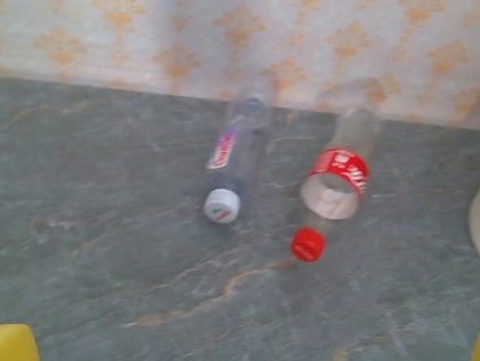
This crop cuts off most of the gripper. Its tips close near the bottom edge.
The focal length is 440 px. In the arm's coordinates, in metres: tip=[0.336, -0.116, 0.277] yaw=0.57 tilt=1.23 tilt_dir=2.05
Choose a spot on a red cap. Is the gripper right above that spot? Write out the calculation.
Red cap: pixel (307, 244)
Going straight down, the gripper lands: below the picture
Offset right in the picture ~ 0.102 m
Offset up in the picture ~ 0.197 m
Picture right, in the arm's axes = (cos(yaw), sin(yaw)) = (cos(0.57), sin(0.57)) = (0.842, 0.540)
Picture up, in the arm's axes = (-sin(yaw), cos(yaw)) = (-0.540, 0.842)
Move = offset right * picture right + offset up * picture up = 0.102 * (0.842, 0.540) + 0.197 * (-0.540, 0.842) = (-0.020, 0.221) m
New position = tip + move = (0.336, -0.116) + (-0.020, 0.221) = (0.316, 0.105) m
Length of the move = sqrt((-0.020)**2 + 0.221**2) = 0.222 m
Lined up (within 0.02 m)? 0.222 >= 0.02, so no
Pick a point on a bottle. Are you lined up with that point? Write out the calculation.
Bottle: pixel (238, 154)
Going straight down, the gripper lands: below the picture
Offset right in the picture ~ 0.033 m
Offset up in the picture ~ 0.289 m
Picture right, in the arm's axes = (cos(yaw), sin(yaw)) = (cos(0.57), sin(0.57)) = (0.842, 0.540)
Picture up, in the arm's axes = (-sin(yaw), cos(yaw)) = (-0.540, 0.842)
Move = offset right * picture right + offset up * picture up = 0.033 * (0.842, 0.540) + 0.289 * (-0.540, 0.842) = (-0.128, 0.261) m
New position = tip + move = (0.336, -0.116) + (-0.128, 0.261) = (0.208, 0.145) m
Length of the move = sqrt((-0.128)**2 + 0.261**2) = 0.291 m
Lined up (within 0.02 m)? 0.291 >= 0.02, so no
